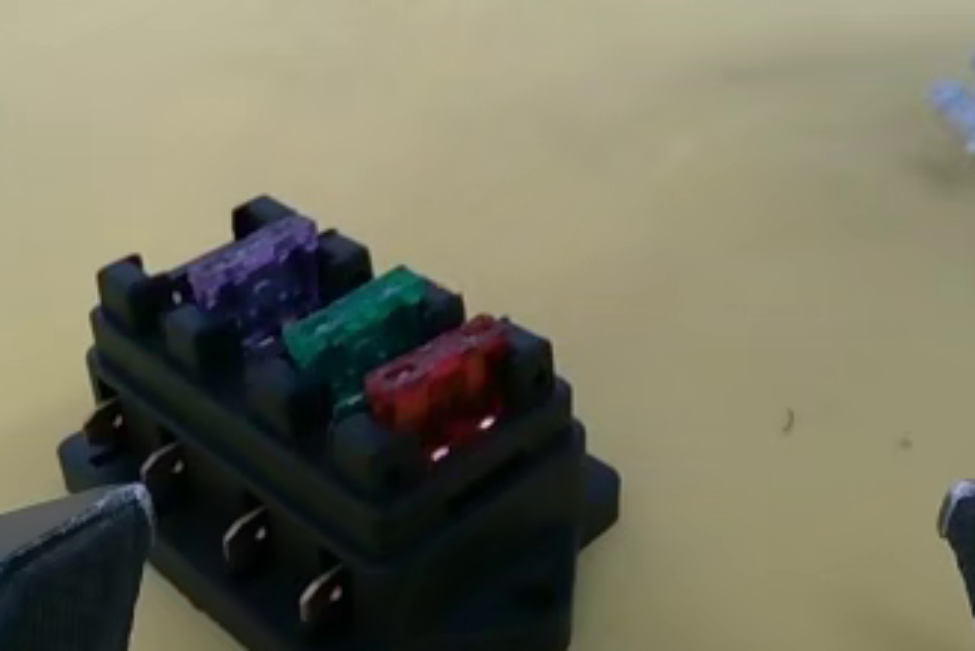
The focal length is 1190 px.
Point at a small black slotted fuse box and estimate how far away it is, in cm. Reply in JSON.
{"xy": [367, 468], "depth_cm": 13.1}
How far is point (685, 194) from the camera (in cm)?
24.4
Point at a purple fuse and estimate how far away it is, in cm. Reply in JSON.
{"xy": [254, 280], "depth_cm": 15.6}
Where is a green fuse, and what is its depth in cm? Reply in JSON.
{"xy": [373, 325], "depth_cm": 14.6}
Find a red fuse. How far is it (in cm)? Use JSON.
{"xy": [441, 393], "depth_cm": 13.7}
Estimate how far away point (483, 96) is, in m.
0.289
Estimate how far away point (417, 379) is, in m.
0.133
